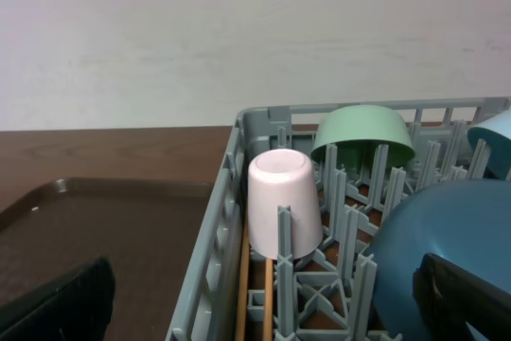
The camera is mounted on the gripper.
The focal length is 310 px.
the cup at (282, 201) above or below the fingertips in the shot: Above.
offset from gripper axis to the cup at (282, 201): 1.8 centimetres to the right, 6.0 centimetres down.
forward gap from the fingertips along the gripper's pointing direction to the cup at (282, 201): 15.1 centimetres.
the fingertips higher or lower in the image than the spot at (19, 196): Lower.
